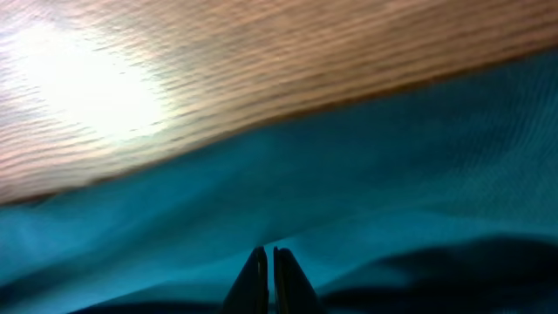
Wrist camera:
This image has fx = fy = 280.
1. To slide the soft pale glare away from the centre of the photo, which side of it should I push, right or left? Answer in JSON.
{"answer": "right"}
2. In a top-bottom mirrored copy of this photo, which side shows the soft pale glare, right or left? Answer in JSON.
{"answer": "left"}
